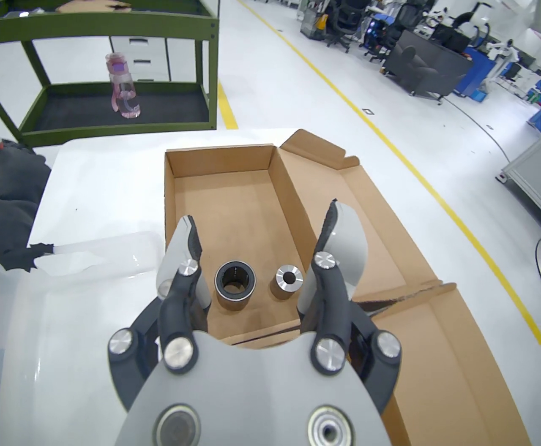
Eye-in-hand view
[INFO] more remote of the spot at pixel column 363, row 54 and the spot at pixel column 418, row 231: the spot at pixel column 363, row 54
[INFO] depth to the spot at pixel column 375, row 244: 0.40 metres
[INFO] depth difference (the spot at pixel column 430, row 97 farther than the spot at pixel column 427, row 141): 0.85 metres
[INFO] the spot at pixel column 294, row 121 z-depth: 1.71 metres
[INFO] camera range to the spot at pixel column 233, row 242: 0.36 metres
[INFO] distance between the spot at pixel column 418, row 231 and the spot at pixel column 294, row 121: 1.25 metres
